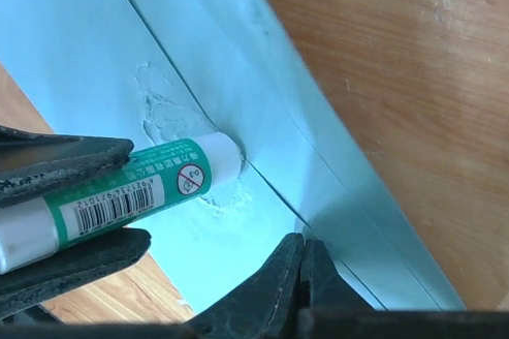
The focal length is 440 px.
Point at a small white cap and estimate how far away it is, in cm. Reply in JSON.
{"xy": [14, 234], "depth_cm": 9.8}
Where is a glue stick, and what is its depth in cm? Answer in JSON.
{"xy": [172, 172], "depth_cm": 13.0}
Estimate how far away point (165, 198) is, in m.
0.129
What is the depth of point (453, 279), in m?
0.128
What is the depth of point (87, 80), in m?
0.169
